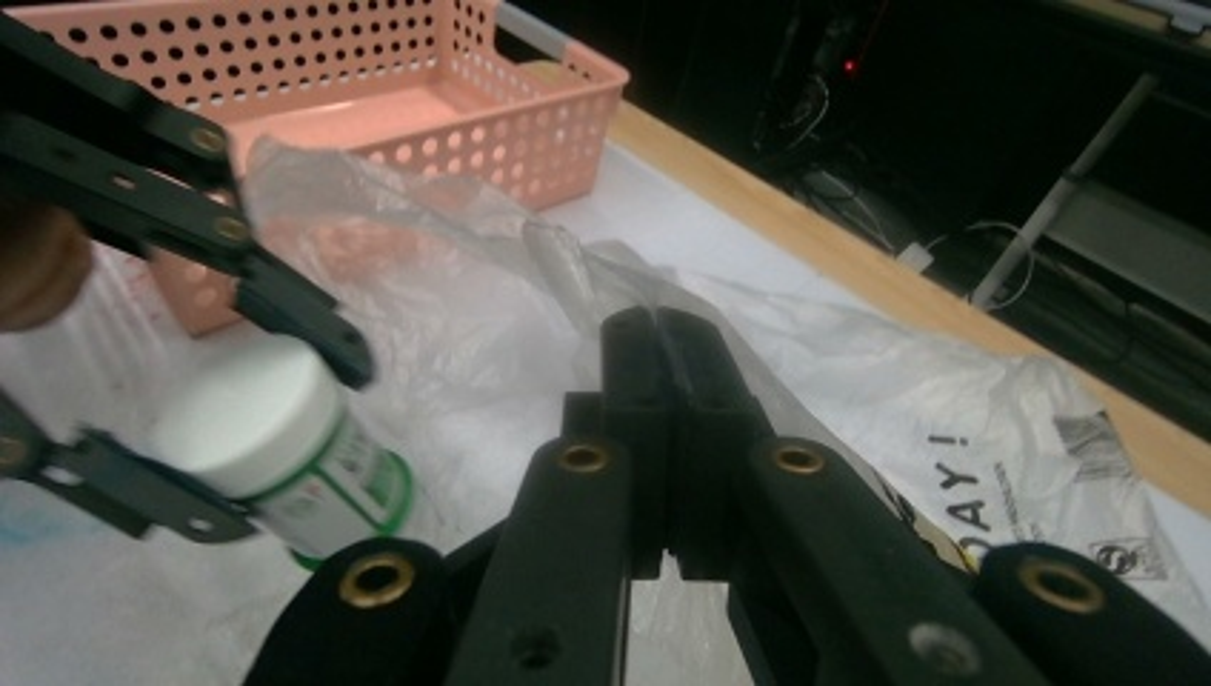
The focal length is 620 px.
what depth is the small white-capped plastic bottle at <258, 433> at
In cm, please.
Estimated at 12.9 cm.
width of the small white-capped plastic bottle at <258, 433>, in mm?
Just about 32 mm.
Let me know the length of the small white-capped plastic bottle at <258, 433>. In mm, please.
It comes to about 65 mm.
